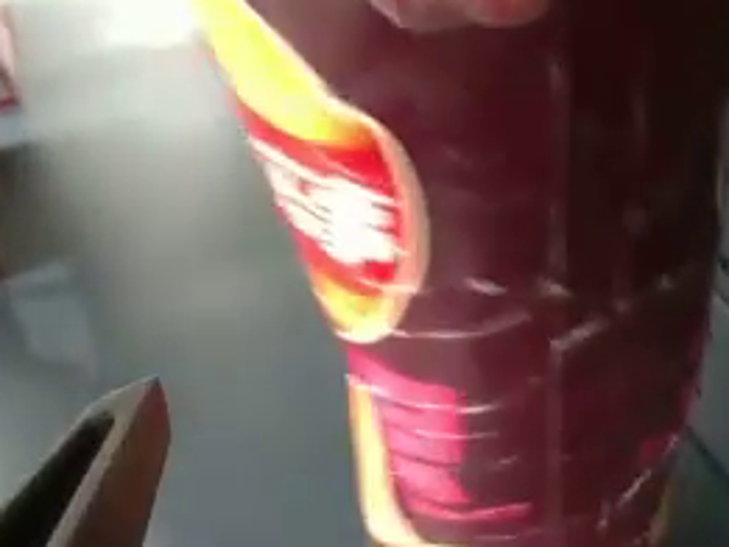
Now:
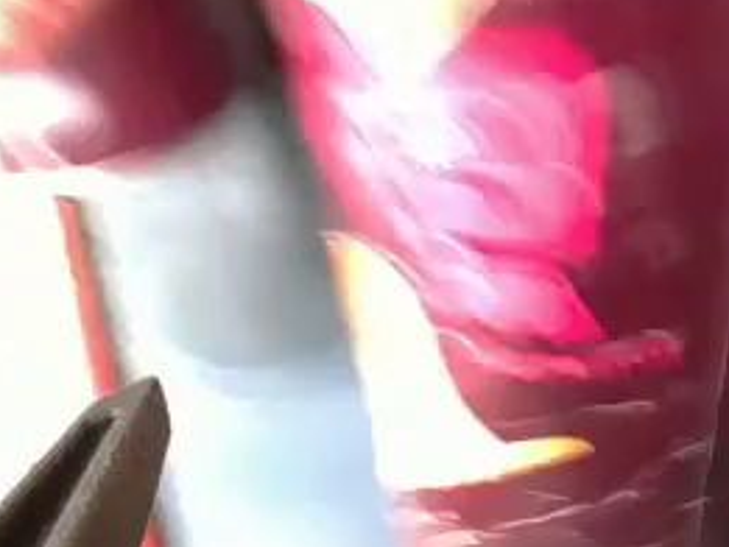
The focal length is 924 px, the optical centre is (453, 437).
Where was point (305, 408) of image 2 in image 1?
out of view
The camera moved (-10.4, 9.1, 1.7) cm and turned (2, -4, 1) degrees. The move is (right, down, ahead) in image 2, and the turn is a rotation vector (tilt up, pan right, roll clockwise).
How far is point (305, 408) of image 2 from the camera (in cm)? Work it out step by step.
Match in image 1: out of view, so can't triangulate
Depth ≈ 23.5 cm
